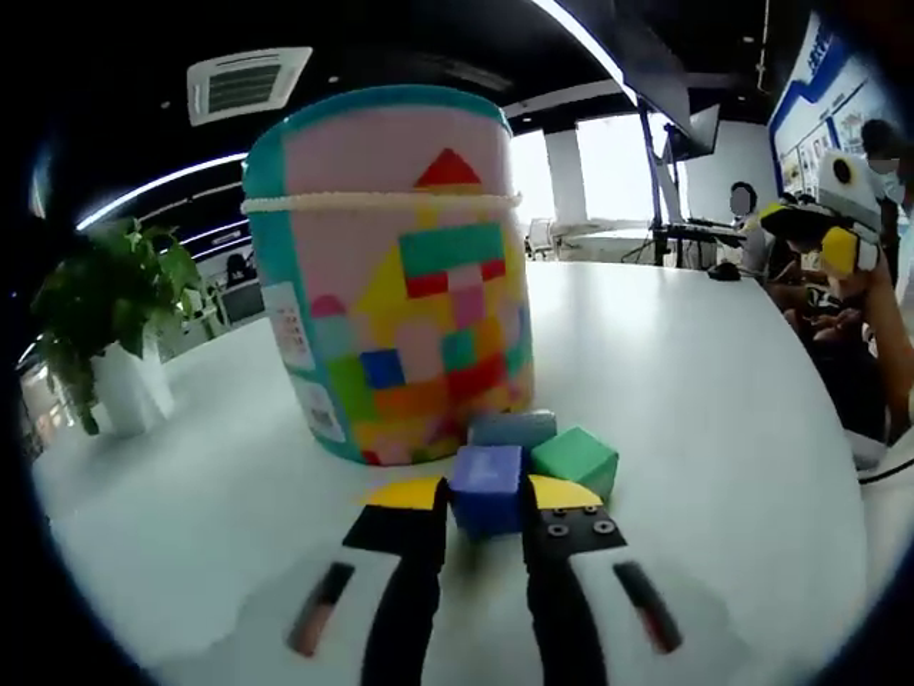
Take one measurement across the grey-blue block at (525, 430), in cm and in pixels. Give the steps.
Real span ≈ 4.3 cm
Edges: (470, 430), (556, 430)
Apparent span = 556 - 470 = 86 px
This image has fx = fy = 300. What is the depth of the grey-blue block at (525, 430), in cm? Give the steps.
Distance = focal length * real span / apparent span = 300 * 4.3 / 86 = 15.0 cm
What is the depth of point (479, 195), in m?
0.133
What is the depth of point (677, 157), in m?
1.168
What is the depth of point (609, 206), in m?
4.015
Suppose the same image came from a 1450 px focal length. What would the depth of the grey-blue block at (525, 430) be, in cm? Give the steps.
Distance = focal length * real span / apparent span = 1450 * 4.3 / 86 = 72.5 cm
